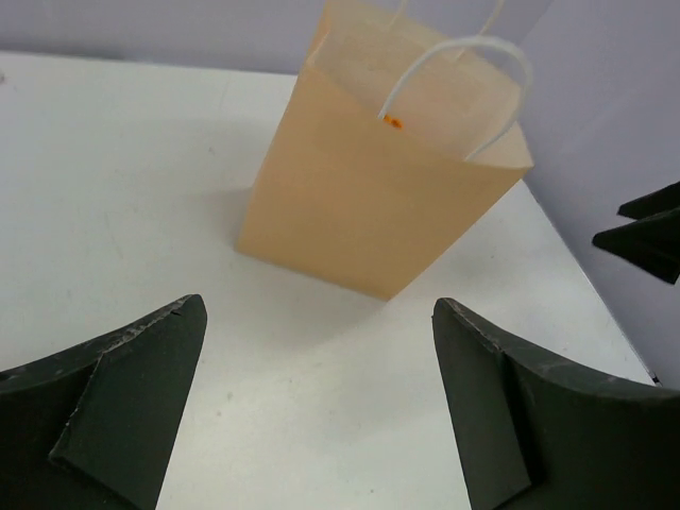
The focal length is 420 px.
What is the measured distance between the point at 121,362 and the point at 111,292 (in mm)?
381

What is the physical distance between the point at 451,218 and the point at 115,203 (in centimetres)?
37.4

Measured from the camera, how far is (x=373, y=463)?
439 millimetres

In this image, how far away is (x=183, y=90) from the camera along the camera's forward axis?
605 mm

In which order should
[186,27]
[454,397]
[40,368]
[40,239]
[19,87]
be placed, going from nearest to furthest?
[40,368] < [454,397] < [40,239] < [19,87] < [186,27]

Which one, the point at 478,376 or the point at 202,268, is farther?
the point at 202,268

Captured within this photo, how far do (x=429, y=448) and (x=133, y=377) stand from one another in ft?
1.458

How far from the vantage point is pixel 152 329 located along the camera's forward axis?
0.109 metres

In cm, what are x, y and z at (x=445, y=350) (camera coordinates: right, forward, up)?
(3.6, 13.3, -2.9)

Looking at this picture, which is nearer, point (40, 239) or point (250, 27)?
point (40, 239)

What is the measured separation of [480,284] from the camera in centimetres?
62.7

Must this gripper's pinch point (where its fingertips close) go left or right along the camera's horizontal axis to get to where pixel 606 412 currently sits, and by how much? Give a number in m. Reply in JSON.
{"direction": "right", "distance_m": 0.042}

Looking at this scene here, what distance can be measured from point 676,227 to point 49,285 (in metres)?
0.587

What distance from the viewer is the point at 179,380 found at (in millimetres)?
127

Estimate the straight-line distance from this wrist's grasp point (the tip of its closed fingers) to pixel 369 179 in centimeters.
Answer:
24.5

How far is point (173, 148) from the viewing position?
54.8 centimetres

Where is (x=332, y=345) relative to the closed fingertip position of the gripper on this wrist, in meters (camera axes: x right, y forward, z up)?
(0.005, 0.340, -0.085)

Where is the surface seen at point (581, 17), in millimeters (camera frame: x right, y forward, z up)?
(442, 730, 427)

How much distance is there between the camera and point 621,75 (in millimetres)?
692

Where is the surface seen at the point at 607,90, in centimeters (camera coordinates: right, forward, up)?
(47.5, 71.2, 29.0)

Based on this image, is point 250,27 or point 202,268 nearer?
point 202,268

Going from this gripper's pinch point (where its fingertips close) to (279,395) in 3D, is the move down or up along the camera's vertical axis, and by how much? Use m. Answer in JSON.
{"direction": "down", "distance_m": 0.127}

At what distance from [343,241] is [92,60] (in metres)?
0.446

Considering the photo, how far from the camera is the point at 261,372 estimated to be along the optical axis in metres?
0.445

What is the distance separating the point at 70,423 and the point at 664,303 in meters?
0.848

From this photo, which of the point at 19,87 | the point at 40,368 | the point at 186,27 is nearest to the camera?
the point at 40,368

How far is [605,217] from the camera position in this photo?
74.3cm
